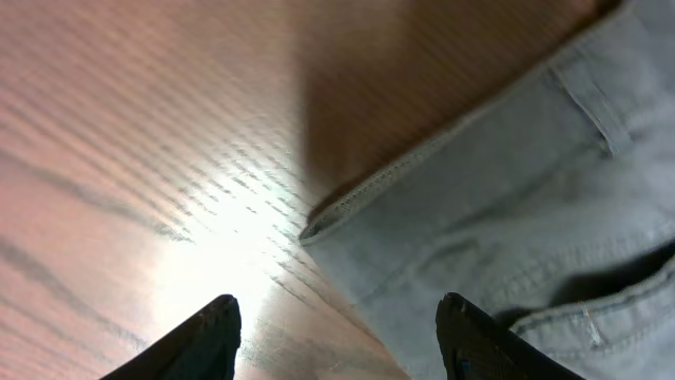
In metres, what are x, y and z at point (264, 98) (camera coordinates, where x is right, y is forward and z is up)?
(-0.033, 0.148, 0.040)

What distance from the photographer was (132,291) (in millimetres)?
168

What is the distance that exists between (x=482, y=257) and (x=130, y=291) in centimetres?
17.6

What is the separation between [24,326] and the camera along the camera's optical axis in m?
0.170

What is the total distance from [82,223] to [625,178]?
260 mm

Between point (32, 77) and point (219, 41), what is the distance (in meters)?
0.080

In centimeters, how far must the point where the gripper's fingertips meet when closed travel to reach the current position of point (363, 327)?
9.2

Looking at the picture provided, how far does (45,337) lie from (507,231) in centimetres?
23.8

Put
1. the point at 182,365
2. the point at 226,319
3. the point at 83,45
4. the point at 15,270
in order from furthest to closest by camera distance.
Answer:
the point at 15,270 > the point at 83,45 > the point at 226,319 > the point at 182,365

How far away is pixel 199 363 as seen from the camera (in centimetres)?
6.9

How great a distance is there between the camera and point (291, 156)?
0.155m

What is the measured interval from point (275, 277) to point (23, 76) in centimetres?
13.8

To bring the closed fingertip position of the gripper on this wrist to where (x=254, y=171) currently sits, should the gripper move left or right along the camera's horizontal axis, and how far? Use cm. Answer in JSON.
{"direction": "left", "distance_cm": 3.8}

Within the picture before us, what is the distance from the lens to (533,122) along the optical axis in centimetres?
15.6

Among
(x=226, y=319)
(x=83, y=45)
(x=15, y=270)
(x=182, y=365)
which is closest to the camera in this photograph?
(x=182, y=365)

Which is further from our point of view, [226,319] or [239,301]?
[239,301]

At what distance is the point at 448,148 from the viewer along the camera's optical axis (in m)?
0.157

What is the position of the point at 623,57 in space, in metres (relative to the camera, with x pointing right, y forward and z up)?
(0.126, 0.150, 0.059)

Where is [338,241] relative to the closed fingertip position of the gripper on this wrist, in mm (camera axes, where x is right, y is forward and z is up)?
(0, 70, 9)

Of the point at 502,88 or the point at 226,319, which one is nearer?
the point at 226,319

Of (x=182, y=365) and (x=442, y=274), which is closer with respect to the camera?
(x=182, y=365)

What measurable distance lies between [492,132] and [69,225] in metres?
0.201

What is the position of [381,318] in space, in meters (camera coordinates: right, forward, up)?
(0.021, 0.177, -0.066)

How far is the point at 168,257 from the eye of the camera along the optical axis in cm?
16.4

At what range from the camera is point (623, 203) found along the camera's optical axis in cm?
16.8

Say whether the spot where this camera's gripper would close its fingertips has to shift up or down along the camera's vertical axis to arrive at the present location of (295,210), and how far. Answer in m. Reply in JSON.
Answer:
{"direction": "up", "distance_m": 0.024}

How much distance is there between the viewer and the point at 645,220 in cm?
17.0
